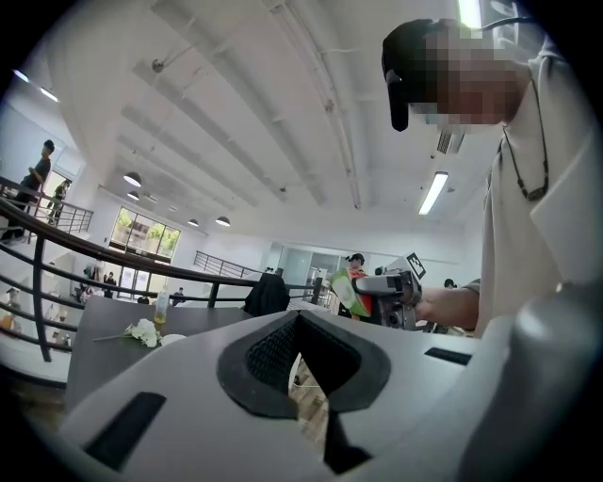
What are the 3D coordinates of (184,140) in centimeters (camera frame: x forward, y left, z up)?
(274.7, 304.2, 265.7)

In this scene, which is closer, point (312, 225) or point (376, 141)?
point (376, 141)

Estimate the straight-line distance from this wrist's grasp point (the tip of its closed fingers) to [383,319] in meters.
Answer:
0.21

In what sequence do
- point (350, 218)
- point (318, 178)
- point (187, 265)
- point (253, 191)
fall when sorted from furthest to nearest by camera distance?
point (187, 265)
point (253, 191)
point (350, 218)
point (318, 178)

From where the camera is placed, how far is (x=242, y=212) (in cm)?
637.7

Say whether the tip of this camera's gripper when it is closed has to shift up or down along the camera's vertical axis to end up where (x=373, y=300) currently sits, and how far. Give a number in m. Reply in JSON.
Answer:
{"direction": "down", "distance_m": 0.054}

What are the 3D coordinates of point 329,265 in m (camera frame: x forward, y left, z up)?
(5.467, -1.212, -0.984)

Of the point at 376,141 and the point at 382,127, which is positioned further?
the point at 376,141

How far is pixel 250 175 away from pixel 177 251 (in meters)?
5.18

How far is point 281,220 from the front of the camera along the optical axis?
16.967ft

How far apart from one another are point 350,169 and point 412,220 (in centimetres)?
215.4

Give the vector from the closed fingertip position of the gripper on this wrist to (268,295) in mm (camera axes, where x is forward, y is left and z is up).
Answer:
(1377, 327, -551)

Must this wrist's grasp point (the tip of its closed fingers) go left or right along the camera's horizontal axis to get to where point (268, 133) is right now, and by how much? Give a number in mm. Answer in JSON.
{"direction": "left", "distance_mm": 538}

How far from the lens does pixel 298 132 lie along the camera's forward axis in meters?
2.31

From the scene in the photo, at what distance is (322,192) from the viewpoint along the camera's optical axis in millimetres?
4001

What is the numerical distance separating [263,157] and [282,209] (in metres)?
2.26

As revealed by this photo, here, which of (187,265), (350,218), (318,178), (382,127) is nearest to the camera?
(382,127)

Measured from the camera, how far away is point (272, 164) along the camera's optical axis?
3.43 m

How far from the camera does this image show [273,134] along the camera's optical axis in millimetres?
2272

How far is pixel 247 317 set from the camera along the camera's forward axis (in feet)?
3.74

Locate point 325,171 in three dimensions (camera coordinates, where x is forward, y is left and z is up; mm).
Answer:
(3167, -645, 1616)

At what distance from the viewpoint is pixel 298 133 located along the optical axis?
7.655ft

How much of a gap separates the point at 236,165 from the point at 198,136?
1.28 m

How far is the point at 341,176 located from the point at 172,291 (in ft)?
27.52

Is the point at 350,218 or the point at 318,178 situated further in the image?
the point at 350,218

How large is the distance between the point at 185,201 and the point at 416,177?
8.15m

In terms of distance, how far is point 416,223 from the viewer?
301.7 centimetres
